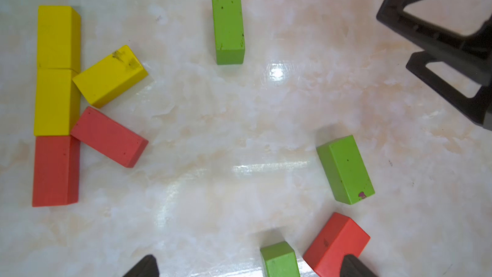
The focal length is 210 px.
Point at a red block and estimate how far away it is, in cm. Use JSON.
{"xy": [98, 131], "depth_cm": 19.6}
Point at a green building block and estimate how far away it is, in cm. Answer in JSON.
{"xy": [227, 7], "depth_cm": 20.7}
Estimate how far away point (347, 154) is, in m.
0.208
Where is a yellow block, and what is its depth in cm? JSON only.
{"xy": [118, 71], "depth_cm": 20.3}
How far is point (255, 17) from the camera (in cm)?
24.1
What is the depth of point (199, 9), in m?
0.234
